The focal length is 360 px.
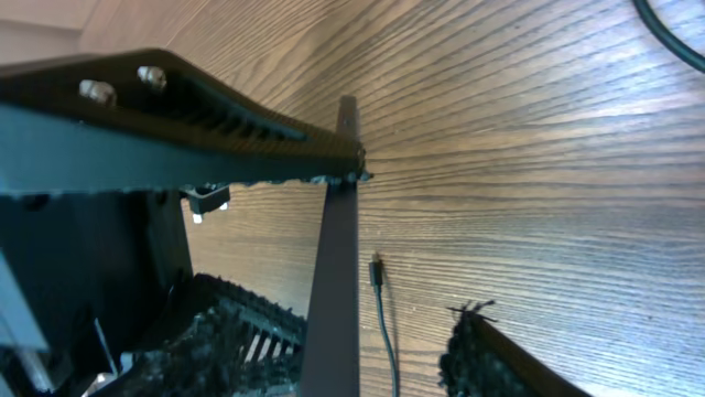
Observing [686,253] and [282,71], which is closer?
[686,253]

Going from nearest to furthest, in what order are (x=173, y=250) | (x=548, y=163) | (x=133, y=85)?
1. (x=133, y=85)
2. (x=173, y=250)
3. (x=548, y=163)

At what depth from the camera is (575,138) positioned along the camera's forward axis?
0.199m

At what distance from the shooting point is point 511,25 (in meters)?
0.209

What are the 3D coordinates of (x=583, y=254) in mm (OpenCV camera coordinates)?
(137, 34, 207)

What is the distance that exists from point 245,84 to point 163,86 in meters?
0.314

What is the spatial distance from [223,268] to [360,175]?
18.85 inches

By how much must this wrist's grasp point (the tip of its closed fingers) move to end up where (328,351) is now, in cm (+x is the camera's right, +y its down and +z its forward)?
(-0.4, -0.6, -2.7)

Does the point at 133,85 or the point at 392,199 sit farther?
the point at 392,199

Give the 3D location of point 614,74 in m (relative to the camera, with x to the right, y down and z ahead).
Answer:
(0.136, -0.063, 0.182)

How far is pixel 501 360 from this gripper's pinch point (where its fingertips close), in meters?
0.040

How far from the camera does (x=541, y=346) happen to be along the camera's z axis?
23.4cm

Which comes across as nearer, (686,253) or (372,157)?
(686,253)

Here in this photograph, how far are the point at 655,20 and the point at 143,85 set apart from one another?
218mm

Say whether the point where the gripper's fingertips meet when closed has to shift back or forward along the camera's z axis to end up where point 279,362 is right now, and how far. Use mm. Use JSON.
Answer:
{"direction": "forward", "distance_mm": 32}

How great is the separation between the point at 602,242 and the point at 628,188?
3.3 cm

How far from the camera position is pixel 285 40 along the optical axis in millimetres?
339

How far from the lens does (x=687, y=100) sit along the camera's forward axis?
0.166 metres

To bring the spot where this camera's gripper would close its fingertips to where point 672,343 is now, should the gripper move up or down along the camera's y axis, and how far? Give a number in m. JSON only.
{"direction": "down", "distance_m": 0.043}

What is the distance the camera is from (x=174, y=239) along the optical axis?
0.484 feet

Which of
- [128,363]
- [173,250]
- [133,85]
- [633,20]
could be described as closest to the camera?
[133,85]

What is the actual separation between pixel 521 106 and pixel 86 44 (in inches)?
35.19

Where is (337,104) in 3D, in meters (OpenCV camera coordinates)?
(-0.010, -0.080, 0.311)

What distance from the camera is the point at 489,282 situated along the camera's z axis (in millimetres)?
249

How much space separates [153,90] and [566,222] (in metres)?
0.218

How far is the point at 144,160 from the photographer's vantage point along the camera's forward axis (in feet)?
0.246

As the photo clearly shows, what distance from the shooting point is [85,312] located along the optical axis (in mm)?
103
